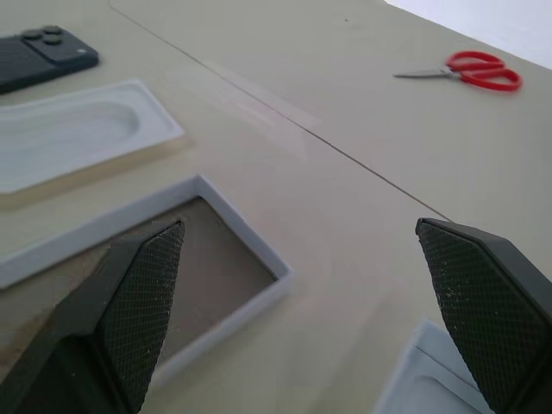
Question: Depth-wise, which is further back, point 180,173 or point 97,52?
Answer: point 97,52

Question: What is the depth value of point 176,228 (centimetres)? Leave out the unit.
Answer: 9.7

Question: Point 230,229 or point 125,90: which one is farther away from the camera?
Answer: point 125,90

